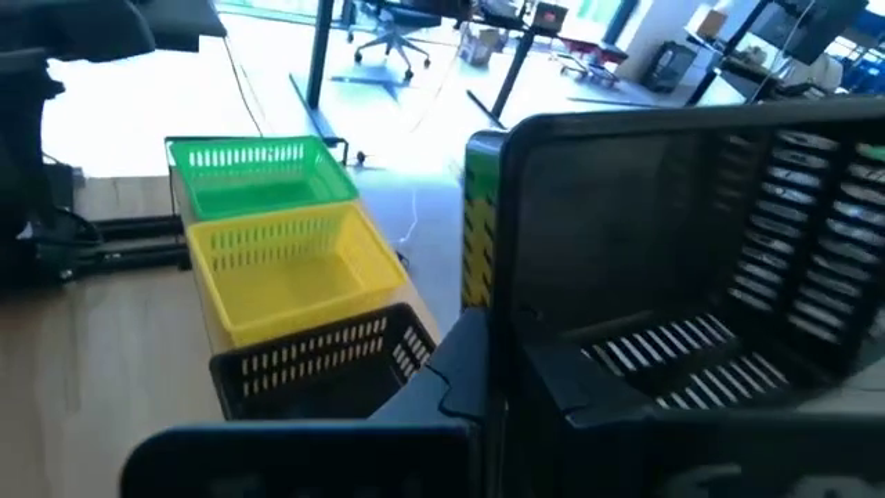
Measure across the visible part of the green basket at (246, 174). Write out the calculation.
True span ≈ 16.4 cm
Edges: (184, 181), (342, 168)
Span in the image = √((342 − 184)² + (181 − 168)²) = 159 px
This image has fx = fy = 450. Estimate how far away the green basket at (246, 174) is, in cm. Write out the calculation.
Distance from the camera = focal length × true span / span in the image = 450 × 16.4 / 159 = 46.4 cm
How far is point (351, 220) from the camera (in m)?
0.48
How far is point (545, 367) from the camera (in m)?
0.07
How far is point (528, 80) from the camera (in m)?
4.70
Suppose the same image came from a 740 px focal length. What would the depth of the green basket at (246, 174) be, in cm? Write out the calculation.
Distance from the camera = focal length × true span / span in the image = 740 × 16.4 / 159 = 76.3 cm
